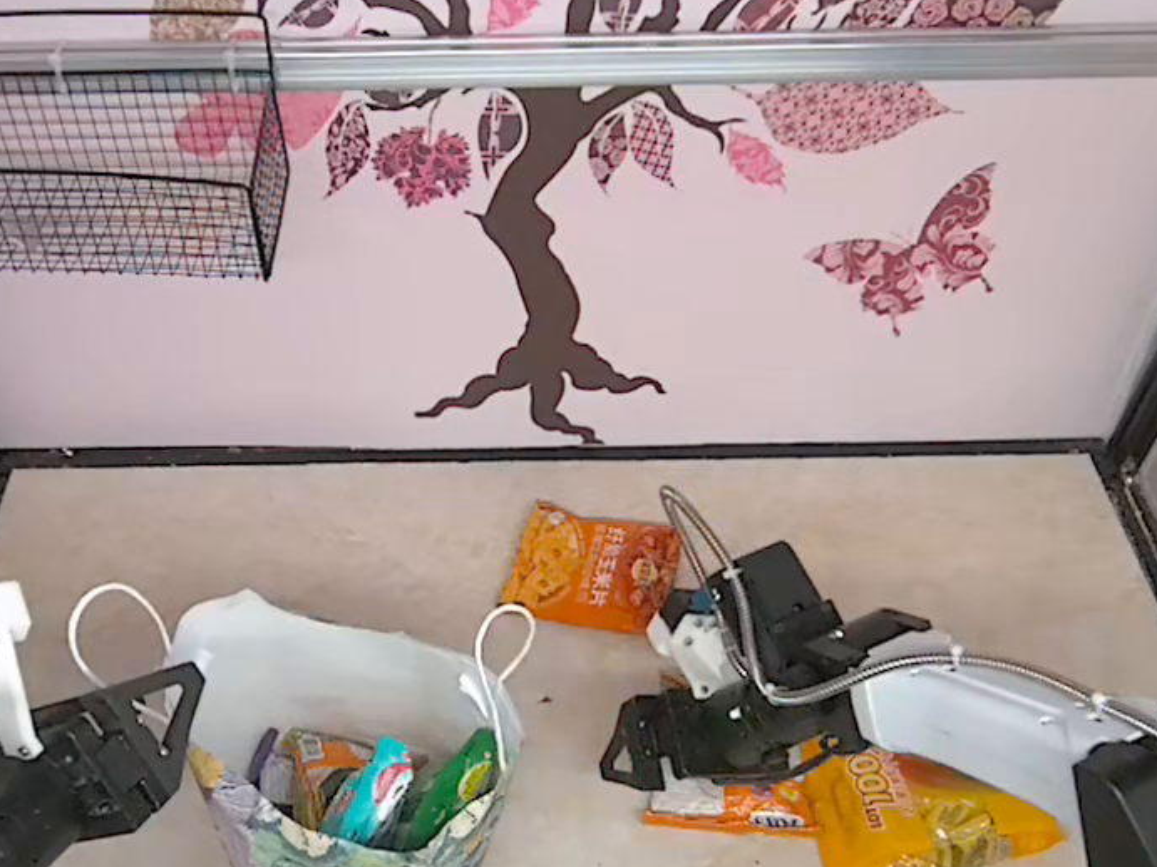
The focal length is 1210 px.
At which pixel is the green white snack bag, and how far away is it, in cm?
(471, 770), 77.3 cm
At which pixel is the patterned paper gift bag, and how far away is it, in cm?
(354, 794), 73.3 cm
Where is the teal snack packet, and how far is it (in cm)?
(380, 804), 74.3 cm
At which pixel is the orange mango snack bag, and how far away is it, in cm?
(322, 762), 89.9 cm
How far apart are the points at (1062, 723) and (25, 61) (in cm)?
84.5
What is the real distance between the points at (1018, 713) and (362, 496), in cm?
74.2
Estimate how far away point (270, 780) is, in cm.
89.1
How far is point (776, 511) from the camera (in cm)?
119.0
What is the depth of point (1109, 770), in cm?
51.9
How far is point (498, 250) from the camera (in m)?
1.111
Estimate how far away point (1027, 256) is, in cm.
113.7
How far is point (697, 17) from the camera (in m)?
0.943
